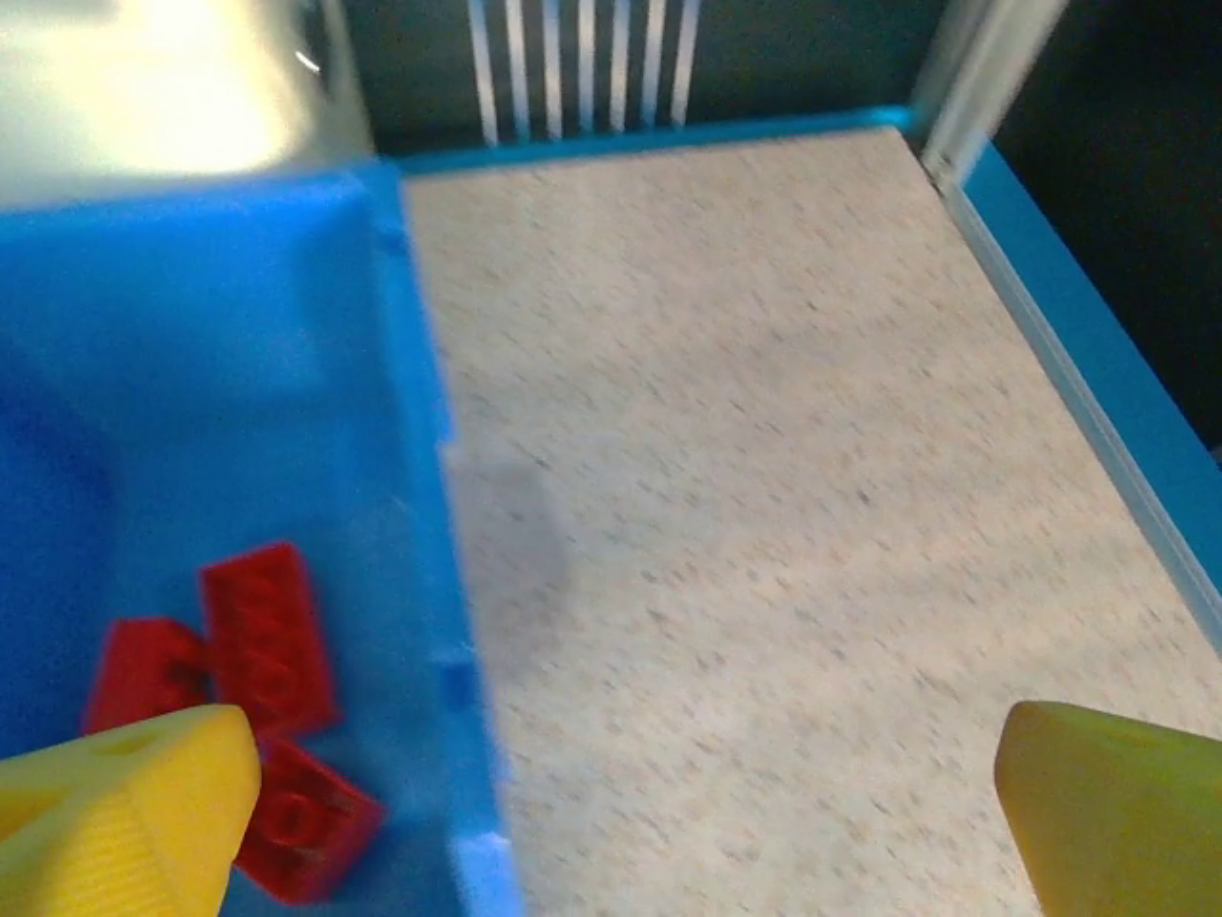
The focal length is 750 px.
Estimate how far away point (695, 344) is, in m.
0.349
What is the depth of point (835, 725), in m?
0.267
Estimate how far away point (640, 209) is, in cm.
39.4
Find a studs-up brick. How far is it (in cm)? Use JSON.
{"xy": [264, 639], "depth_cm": 24.8}
